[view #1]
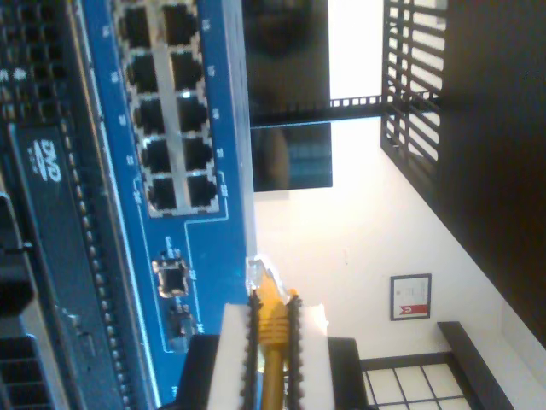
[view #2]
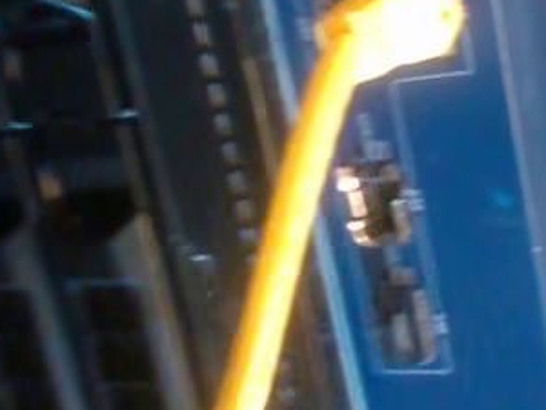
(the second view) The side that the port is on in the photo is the right.
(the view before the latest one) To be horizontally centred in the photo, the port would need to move right.
